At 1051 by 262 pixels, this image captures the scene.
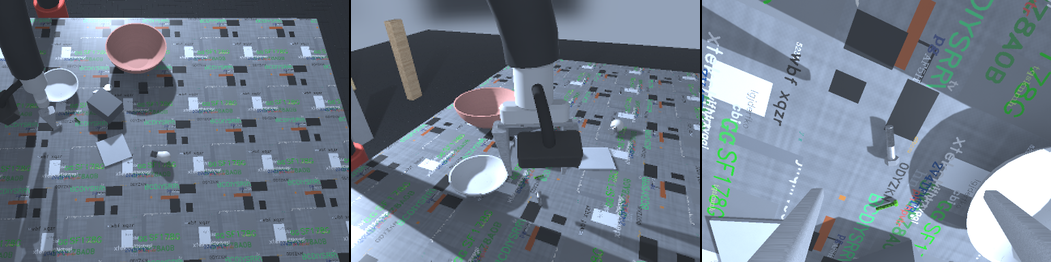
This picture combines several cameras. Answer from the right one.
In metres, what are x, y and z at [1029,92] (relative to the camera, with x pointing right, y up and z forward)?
(0.101, 0.025, 0.148)

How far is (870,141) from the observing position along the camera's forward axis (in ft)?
0.536

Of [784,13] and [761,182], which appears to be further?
[761,182]

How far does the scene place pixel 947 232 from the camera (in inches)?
7.62

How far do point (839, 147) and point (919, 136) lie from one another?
0.192ft

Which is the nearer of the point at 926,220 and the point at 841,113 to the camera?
the point at 841,113

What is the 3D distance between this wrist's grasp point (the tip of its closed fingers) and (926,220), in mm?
97

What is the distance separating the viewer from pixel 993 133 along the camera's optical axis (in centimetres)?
15.9

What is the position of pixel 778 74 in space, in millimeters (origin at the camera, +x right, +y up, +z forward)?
(-64, 37, 147)

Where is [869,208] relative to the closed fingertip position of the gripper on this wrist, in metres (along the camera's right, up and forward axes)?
(-0.019, -0.034, 0.078)

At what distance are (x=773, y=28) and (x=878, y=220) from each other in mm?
161

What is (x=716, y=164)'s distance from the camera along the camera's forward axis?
0.173 m

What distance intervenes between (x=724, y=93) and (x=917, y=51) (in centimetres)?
13.0

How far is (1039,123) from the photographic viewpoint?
0.512 feet

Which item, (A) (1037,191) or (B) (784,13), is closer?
(B) (784,13)

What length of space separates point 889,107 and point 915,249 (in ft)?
0.419

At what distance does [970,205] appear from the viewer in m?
0.153

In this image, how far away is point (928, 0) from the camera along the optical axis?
0.130 m

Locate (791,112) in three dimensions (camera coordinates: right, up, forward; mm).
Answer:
(-59, 13, 156)

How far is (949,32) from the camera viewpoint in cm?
13.6

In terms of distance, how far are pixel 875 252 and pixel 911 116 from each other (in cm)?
13.0

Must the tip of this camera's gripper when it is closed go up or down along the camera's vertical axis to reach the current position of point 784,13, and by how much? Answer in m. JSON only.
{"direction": "up", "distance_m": 0.100}

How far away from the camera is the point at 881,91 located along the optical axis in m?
0.150

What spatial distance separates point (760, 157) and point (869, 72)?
10.4 centimetres

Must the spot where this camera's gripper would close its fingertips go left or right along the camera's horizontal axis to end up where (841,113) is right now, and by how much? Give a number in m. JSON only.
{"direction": "left", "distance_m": 0.038}
